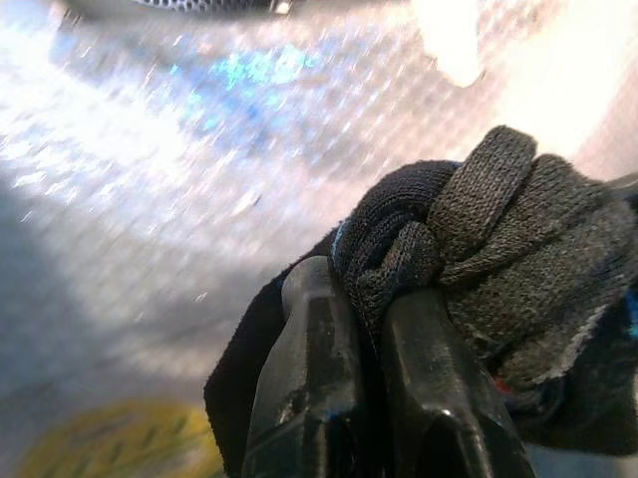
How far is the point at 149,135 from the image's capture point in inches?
5.86

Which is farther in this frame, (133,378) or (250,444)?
(133,378)

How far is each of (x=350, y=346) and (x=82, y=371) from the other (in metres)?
0.147

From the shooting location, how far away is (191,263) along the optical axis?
0.165m

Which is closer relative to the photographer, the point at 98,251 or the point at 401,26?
the point at 98,251

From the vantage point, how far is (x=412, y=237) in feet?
0.249

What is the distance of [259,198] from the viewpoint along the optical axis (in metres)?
0.171

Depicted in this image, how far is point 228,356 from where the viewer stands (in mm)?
113

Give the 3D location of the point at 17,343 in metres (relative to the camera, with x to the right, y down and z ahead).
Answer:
(-0.113, 0.038, 0.148)

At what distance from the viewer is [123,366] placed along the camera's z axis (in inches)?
6.73

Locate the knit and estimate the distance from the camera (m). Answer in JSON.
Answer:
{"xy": [497, 218], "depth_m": 0.074}

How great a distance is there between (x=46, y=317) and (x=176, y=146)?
0.262ft

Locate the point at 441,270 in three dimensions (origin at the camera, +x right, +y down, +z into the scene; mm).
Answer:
(22, 6, 77)

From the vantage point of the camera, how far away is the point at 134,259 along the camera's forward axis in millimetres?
155

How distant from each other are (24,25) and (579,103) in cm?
29.8

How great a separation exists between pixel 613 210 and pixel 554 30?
215 mm

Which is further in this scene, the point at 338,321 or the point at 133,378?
the point at 133,378

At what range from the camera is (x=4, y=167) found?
5.13 inches
